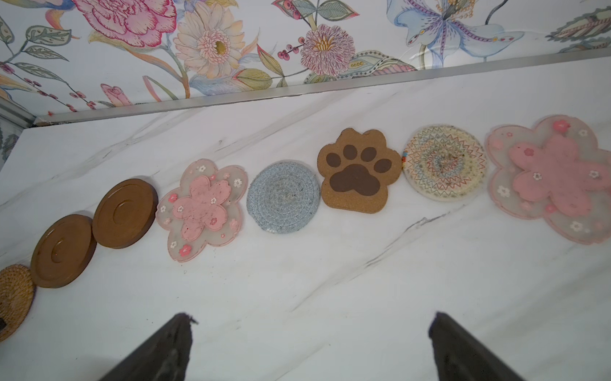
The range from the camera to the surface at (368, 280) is 12 inches.
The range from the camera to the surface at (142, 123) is 19 inches.
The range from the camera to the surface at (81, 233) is 16 inches.
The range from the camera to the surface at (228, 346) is 12 inches.
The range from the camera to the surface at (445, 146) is 13 inches.
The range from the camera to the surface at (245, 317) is 12 inches.
